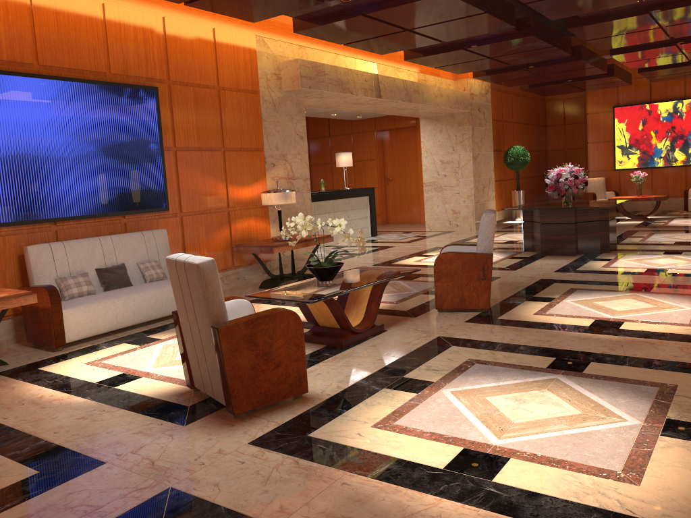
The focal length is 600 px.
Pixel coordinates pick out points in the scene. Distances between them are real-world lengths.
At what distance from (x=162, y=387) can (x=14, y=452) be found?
1064 mm

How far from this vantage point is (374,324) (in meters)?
5.23

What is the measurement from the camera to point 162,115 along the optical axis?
23.4ft

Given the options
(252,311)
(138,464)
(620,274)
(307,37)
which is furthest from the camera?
(307,37)

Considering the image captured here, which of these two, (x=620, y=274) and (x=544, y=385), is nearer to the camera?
(x=544, y=385)

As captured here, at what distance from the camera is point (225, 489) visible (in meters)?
2.71

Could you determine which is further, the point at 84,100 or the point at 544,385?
the point at 84,100

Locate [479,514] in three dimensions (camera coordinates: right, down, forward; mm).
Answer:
(533, 1115, 2380)

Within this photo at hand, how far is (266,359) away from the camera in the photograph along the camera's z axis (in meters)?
3.58

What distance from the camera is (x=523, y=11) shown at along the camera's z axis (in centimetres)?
1078

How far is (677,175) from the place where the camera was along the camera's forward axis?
1561cm

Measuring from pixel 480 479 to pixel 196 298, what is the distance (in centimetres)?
186

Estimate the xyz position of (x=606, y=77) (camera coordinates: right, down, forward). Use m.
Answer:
(5.93, -3.58, 13.56)

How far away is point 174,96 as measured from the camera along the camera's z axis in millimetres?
7258

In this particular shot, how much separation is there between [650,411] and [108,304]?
15.2ft

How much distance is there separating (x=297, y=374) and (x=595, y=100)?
15422mm

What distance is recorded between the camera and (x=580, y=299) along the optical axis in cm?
604

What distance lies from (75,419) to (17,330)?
2.60 metres

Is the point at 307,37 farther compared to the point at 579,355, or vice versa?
the point at 307,37

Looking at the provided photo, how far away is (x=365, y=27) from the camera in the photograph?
7.64m

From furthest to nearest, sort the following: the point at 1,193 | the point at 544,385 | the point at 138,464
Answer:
1. the point at 1,193
2. the point at 544,385
3. the point at 138,464

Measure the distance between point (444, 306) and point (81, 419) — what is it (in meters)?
3.39

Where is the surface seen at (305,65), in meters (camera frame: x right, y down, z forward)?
(-0.59, -2.50, 8.82)
